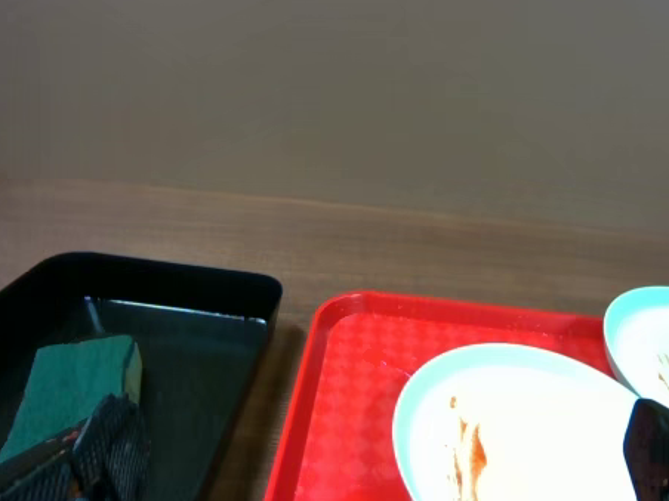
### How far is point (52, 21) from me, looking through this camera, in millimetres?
Around 539 millimetres.

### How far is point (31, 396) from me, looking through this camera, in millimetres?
Around 280 millimetres.

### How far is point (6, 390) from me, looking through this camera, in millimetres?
Around 323 millimetres.

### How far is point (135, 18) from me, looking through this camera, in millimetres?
Around 529 millimetres.

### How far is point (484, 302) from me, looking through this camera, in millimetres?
Around 434 millimetres.

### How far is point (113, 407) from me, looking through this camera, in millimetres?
Around 91 millimetres.

